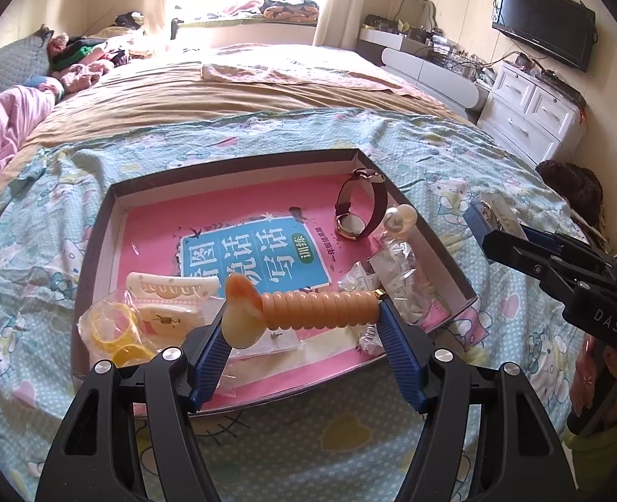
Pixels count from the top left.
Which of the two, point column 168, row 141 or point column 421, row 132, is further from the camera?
Point column 421, row 132 is the farther one.

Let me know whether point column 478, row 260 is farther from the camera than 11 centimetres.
yes

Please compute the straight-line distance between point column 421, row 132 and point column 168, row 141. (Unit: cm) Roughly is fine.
My estimate is 49 centimetres.

